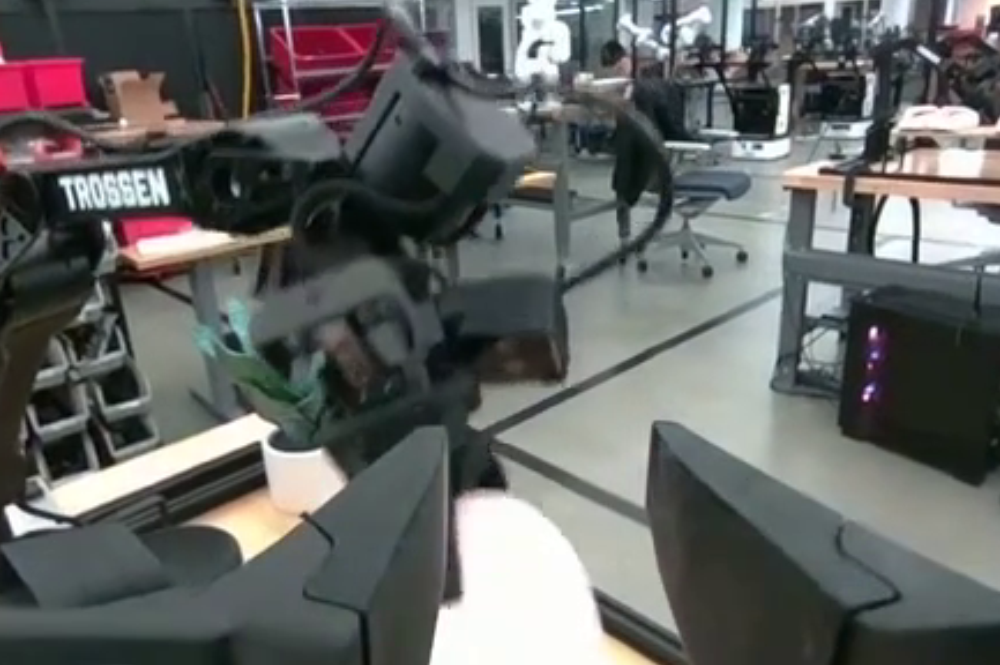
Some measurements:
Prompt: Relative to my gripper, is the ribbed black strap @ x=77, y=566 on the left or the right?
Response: Confirmed: left.

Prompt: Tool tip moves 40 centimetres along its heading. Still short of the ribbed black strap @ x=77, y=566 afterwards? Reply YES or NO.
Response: NO.

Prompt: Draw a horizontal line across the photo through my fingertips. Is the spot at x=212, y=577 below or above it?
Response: In the photo, the spot at x=212, y=577 is below the fingertips.

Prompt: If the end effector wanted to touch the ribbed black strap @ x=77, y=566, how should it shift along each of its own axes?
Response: Move 23.4 centimetres left, 21.7 centimetres down and 24.7 centimetres forward.

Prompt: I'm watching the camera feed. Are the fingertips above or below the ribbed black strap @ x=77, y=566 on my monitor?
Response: The fingertips appear above the ribbed black strap @ x=77, y=566 in the image.

